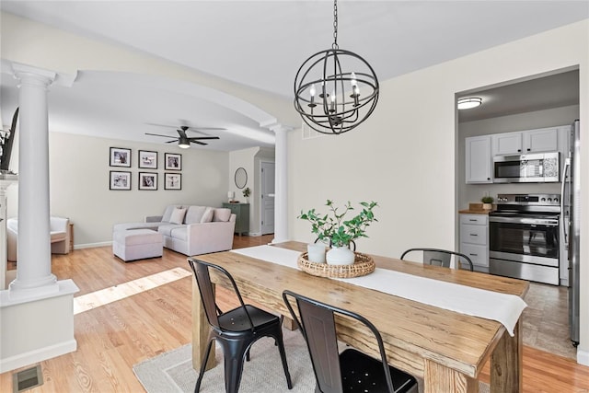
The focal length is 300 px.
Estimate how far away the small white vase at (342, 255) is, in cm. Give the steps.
Edges: (325, 255), (355, 255)
Real size ≈ 16.4 cm
Apparent size = 355 - 325 = 30 px
Distance from the camera = focal length * real size / apparent size = 300 * 16.4 / 30 = 164.0 cm
